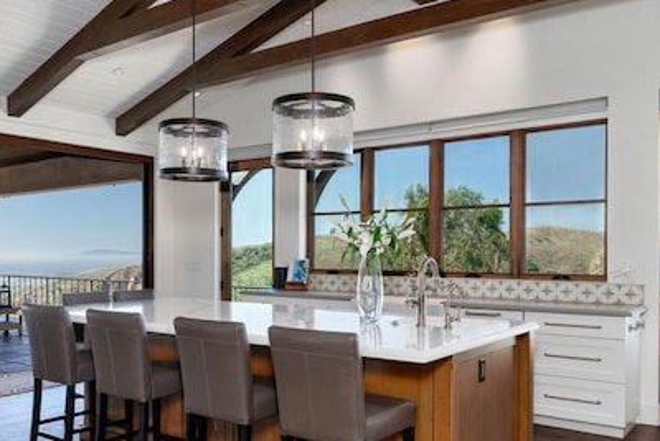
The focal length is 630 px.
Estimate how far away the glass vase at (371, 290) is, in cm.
340.0
